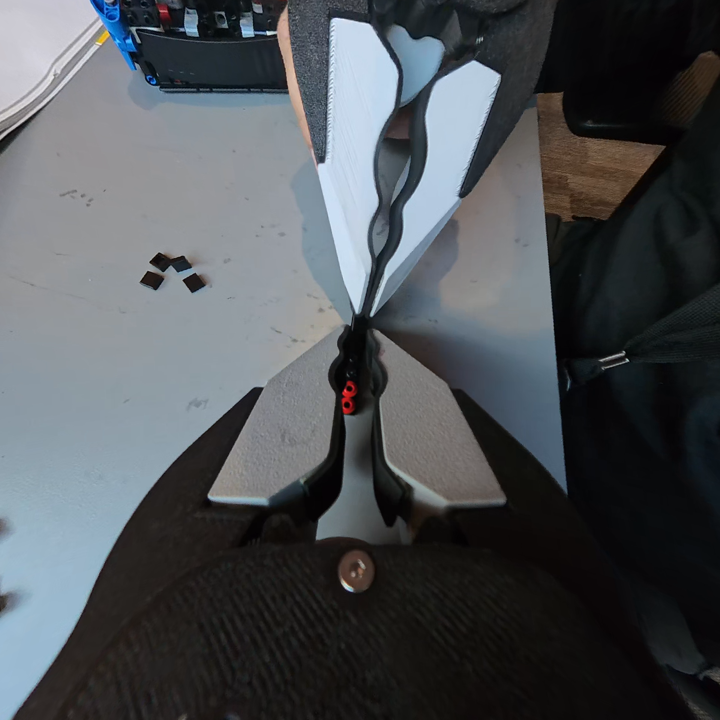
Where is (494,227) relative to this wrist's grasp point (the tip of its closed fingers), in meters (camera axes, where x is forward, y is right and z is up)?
(0.038, 0.085, 0.068)

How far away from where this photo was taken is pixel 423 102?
0.110m

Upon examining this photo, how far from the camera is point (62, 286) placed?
0.155 metres

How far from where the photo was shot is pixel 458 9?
0.101m

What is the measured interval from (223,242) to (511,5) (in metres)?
0.153

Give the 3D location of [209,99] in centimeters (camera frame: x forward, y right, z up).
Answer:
(19.8, -9.9, 17.1)

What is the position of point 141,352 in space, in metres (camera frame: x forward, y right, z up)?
(0.149, -0.108, 0.004)

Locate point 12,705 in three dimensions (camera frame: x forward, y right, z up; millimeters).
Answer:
(110, -126, -125)

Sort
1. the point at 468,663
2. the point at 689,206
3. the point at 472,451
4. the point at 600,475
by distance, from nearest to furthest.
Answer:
the point at 468,663
the point at 472,451
the point at 689,206
the point at 600,475

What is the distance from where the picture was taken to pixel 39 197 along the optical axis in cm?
16.7

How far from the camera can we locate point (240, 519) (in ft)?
0.199

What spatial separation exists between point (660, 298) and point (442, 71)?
0.170 metres

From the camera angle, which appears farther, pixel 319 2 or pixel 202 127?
pixel 202 127

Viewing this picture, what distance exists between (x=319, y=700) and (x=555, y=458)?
157mm

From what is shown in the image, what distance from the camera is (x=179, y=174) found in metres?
0.180

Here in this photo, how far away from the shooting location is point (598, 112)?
27.5 cm

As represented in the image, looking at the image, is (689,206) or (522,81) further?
(689,206)

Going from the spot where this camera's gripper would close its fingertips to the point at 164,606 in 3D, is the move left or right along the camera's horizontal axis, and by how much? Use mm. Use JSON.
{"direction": "left", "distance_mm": 29}

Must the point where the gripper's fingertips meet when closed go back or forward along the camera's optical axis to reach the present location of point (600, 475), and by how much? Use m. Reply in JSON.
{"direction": "forward", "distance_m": 0.049}

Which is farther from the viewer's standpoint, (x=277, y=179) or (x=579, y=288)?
(x=579, y=288)

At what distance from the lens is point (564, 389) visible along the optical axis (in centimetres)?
20.9

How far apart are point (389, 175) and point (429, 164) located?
8.9 centimetres

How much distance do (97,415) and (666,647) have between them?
41.2 centimetres

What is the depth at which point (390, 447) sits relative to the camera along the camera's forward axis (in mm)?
76

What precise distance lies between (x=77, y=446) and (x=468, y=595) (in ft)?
0.553

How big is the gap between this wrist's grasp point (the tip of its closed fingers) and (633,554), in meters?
0.242

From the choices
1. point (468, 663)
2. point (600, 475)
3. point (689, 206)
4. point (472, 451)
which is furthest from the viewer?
point (600, 475)
